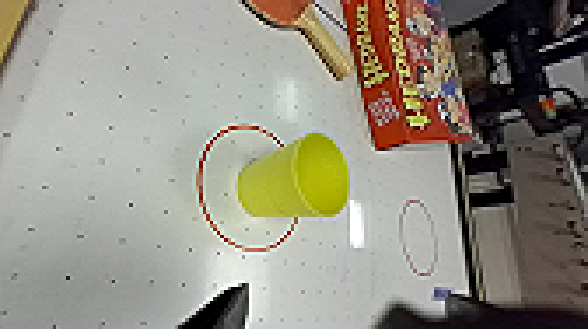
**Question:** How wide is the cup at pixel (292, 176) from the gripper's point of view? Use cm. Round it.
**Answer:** About 6 cm across.

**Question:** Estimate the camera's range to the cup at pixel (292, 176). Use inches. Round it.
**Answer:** 10 in or so.

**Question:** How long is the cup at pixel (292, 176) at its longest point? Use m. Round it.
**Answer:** My estimate is 0.10 m.

